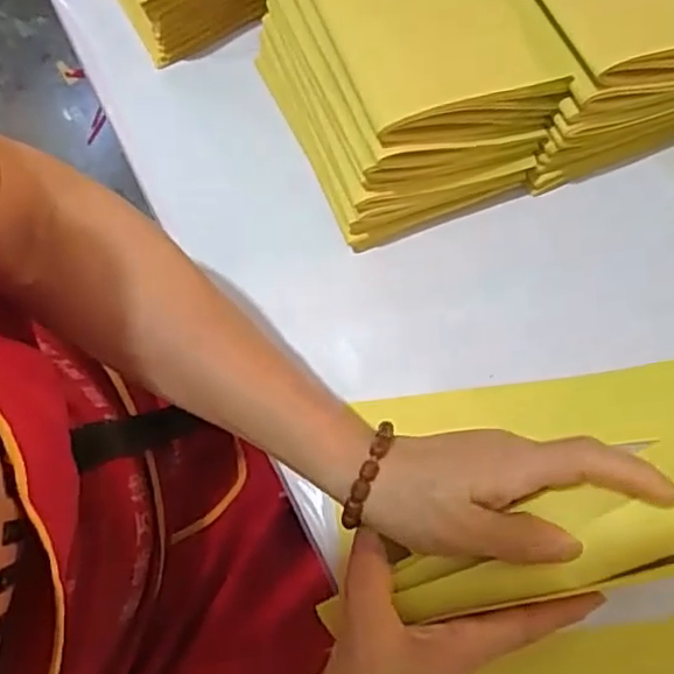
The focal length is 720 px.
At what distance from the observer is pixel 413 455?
341 millimetres

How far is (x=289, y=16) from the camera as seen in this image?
42.2cm

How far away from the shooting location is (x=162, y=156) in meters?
0.499

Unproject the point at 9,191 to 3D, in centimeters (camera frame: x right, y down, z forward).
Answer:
(-13.6, -6.0, 29.8)

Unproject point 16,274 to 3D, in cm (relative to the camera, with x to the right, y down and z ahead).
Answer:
(-13.6, -2.7, 30.9)

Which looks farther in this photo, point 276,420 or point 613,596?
point 613,596

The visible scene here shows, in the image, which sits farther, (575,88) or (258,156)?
(258,156)

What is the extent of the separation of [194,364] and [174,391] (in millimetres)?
20

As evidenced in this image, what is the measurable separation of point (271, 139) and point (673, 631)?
0.379m

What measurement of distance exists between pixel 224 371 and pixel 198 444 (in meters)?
0.253

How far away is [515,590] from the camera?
0.331m

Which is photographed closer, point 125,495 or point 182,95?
point 125,495

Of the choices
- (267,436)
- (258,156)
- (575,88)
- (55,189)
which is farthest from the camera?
(258,156)

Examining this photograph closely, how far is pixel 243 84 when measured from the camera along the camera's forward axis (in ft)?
1.640

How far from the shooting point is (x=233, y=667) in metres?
0.454

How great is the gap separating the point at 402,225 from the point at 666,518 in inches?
8.42

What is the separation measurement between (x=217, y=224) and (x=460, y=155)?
181mm

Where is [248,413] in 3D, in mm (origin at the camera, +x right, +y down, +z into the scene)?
(-41, 35, 336)

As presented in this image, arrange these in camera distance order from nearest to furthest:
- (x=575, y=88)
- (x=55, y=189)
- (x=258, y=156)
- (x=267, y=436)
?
(x=55, y=189) < (x=267, y=436) < (x=575, y=88) < (x=258, y=156)

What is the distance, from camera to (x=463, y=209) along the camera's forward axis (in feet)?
1.459

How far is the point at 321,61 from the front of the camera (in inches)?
15.93

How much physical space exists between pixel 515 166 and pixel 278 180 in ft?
0.533

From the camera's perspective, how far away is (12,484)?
0.765ft
